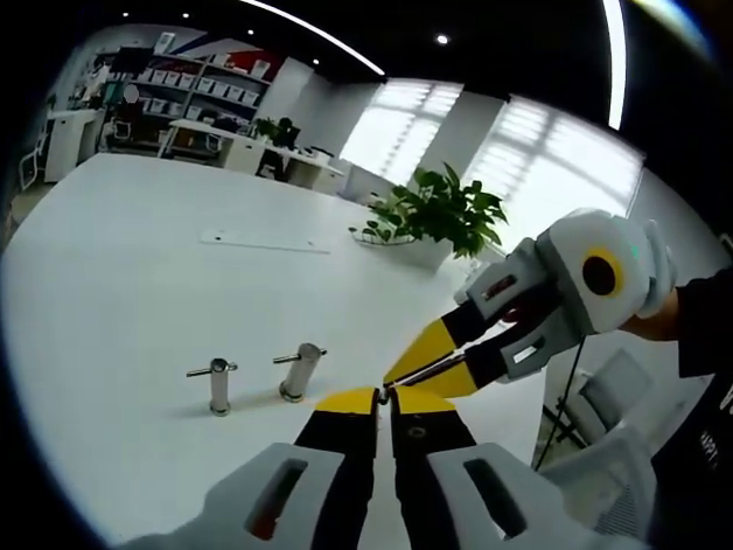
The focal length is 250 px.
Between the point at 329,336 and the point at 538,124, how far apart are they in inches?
120.12

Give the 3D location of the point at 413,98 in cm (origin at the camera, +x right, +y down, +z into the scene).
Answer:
(71.3, -282.3, 317.3)

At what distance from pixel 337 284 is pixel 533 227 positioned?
7.650ft

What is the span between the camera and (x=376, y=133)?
3619 mm

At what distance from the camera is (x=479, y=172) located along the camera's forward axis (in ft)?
7.86

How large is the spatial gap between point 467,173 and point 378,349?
2721mm

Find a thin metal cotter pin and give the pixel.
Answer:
[384,397]

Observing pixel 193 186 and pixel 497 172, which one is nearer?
pixel 193 186

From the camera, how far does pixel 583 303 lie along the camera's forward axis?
9.9 cm

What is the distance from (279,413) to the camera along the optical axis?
0.621ft

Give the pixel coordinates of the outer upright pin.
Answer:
(221,385)

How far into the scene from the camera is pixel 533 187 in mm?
1980

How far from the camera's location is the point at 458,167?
254.1 cm

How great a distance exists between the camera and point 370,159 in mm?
3651

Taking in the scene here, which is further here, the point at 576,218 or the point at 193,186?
the point at 193,186

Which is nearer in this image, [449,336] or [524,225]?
[449,336]

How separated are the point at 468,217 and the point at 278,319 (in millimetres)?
659

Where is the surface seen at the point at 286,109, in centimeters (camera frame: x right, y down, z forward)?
(-171.2, -345.2, 413.2)

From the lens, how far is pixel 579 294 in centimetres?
10.0
